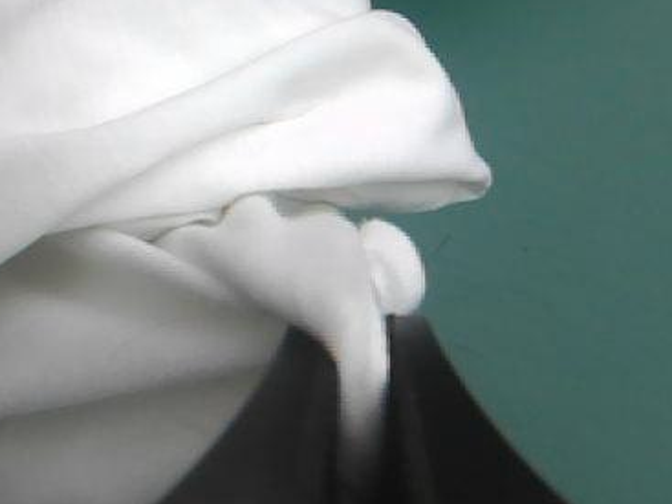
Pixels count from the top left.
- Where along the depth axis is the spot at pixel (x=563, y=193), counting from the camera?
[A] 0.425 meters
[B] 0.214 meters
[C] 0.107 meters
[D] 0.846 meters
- A
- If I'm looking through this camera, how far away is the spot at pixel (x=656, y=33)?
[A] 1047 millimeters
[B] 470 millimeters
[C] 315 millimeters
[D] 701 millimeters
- B
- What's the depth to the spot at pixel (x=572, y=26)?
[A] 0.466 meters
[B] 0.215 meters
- A
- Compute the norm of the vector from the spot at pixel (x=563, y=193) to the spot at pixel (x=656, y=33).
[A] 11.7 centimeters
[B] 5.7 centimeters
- A
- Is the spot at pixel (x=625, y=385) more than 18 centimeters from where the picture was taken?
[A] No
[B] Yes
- B
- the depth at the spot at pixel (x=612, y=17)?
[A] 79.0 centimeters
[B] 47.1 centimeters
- B
